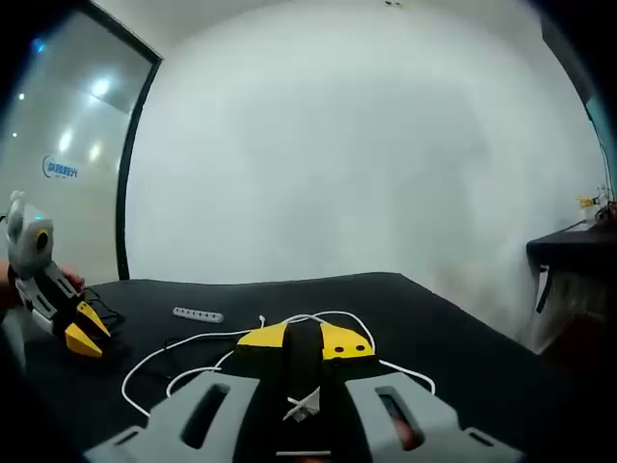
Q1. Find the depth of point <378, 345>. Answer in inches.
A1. Its depth is about 7.3 in.

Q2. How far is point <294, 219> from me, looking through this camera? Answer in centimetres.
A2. Point <294, 219> sits about 62.0 cm away.

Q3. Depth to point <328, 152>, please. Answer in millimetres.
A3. Its depth is about 603 mm.

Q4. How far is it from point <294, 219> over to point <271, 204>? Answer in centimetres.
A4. Roughly 9.0 cm in a straight line.

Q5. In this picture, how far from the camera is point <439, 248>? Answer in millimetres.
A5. Point <439, 248> sits about 539 mm away.

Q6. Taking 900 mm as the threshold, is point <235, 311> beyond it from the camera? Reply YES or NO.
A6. NO

